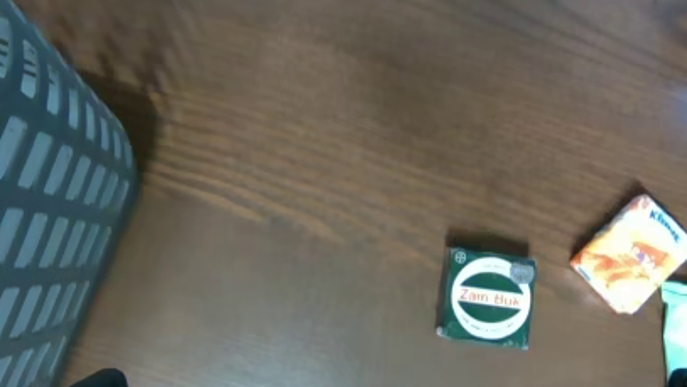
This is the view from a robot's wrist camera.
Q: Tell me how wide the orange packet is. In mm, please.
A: 54 millimetres
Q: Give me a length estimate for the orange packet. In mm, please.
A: 75 millimetres
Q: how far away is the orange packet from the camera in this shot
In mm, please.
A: 389 millimetres
